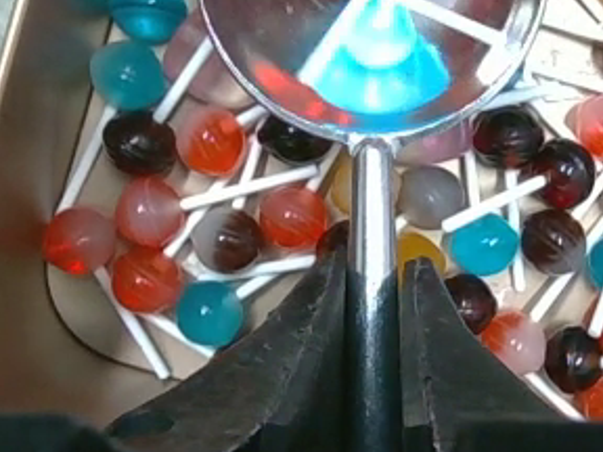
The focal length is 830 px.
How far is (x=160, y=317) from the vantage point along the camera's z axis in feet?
0.621

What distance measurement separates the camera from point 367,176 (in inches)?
5.17

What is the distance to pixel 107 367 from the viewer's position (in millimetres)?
195

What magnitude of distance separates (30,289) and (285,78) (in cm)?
8.1

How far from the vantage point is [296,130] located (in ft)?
0.573

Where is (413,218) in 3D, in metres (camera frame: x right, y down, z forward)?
(0.024, -0.002, 0.176)

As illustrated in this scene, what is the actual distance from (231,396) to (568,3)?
129 mm

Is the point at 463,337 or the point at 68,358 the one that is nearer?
the point at 463,337

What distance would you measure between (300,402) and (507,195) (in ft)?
0.328

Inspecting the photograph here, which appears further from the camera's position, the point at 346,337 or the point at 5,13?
the point at 5,13

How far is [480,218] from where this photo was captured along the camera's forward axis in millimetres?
175

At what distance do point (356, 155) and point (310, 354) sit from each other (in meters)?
0.043

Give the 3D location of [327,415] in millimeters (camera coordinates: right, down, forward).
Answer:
(4, 26, 114)

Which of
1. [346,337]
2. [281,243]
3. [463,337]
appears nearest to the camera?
[463,337]

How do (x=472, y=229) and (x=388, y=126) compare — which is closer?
(x=388, y=126)

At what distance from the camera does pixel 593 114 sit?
0.170 meters

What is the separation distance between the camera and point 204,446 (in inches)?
2.71

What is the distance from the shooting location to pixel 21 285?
0.176 meters

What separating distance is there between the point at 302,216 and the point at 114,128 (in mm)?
44

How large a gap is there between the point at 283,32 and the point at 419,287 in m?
0.046

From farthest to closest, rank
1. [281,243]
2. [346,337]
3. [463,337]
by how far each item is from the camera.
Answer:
1. [281,243]
2. [346,337]
3. [463,337]

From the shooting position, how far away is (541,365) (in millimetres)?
180

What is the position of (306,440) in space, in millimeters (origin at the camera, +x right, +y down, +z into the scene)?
(1, 24, 93)
